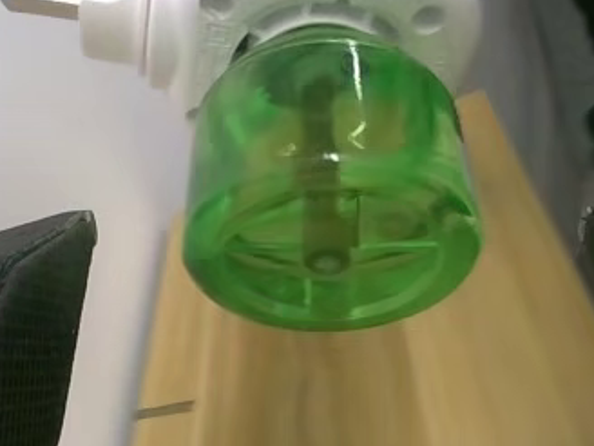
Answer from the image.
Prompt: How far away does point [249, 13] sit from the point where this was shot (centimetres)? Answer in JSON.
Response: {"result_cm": 11.3}

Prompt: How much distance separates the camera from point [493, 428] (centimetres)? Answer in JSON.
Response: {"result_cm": 36.2}

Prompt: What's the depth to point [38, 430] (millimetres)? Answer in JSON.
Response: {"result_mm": 80}

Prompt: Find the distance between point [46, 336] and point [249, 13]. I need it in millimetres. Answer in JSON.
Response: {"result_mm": 59}

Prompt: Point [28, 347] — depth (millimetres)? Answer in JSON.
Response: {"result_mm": 77}

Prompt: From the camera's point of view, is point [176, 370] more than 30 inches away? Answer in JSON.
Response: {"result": false}

